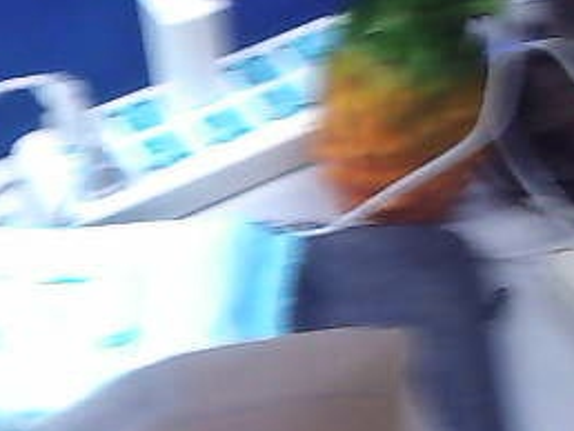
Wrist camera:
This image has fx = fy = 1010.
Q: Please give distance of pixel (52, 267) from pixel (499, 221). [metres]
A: roughly 0.264 meters
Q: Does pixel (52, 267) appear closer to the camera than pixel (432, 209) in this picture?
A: yes
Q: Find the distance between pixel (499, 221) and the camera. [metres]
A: roughly 0.610 meters
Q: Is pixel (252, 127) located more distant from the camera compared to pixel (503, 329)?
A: yes
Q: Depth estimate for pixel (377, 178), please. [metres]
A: roughly 0.575 meters
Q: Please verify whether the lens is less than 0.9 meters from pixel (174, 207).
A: yes
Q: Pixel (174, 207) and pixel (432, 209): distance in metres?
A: roughly 0.155 meters
